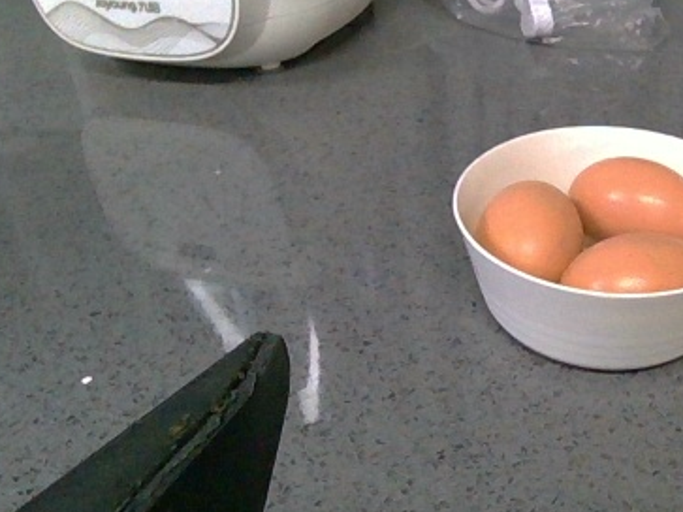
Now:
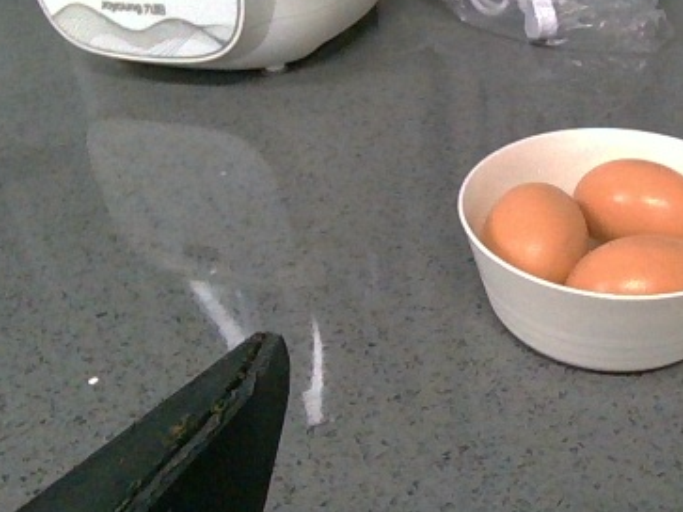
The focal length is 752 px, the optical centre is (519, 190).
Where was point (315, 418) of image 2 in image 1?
[309, 417]
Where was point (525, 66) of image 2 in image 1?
[522, 64]
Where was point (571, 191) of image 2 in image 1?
[565, 189]
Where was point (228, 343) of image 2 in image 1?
[224, 342]
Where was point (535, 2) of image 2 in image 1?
[531, 0]
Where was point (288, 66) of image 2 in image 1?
[283, 65]
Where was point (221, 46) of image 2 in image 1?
[215, 44]
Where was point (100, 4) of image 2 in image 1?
[94, 2]
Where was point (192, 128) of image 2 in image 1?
[187, 127]
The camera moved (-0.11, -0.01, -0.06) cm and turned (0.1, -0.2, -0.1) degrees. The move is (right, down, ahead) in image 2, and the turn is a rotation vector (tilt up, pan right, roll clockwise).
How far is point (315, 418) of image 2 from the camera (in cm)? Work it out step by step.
Same point in image 1: (309, 417)
Lens distortion: small
Corrected for the turn = (309, 417) rotated by (-0.1, 0.2, 0.1) degrees = (311, 418)
Parallax in x = 311 - 315 = -4 px, too small to triangulate
Depth: about 25.2 cm
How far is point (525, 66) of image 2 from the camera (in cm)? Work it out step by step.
Same point in image 1: (522, 64)
Lens distortion: small
Corrected for the turn = (522, 64) rotated by (-0.1, 0.2, 0.1) degrees = (525, 65)
Parallax in y = 65 - 66 = -1 px, too small to triangulate
Depth: about 53.0 cm
